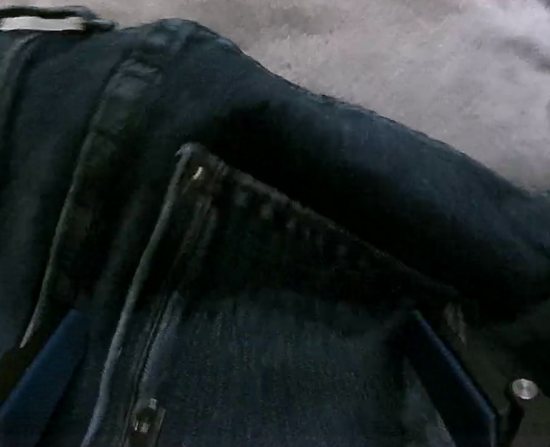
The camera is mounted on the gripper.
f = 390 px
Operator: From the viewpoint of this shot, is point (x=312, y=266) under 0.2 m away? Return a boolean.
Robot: True
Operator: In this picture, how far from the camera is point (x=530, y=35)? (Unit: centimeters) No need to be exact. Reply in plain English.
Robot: Point (x=530, y=35) is at a depth of 13 cm.
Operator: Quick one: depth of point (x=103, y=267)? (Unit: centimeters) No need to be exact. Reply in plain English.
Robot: In this image, the depth of point (x=103, y=267) is roughly 9 cm.
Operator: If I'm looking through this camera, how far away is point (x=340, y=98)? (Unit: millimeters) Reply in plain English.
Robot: Point (x=340, y=98) appears at a camera distance of 119 mm.
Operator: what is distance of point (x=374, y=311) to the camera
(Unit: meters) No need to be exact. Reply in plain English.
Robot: Measured from the camera, point (x=374, y=311) is 0.11 m away.
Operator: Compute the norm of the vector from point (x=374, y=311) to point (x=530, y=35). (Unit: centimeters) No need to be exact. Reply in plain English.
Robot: The 3D distance between point (x=374, y=311) and point (x=530, y=35) comes to 14 cm.
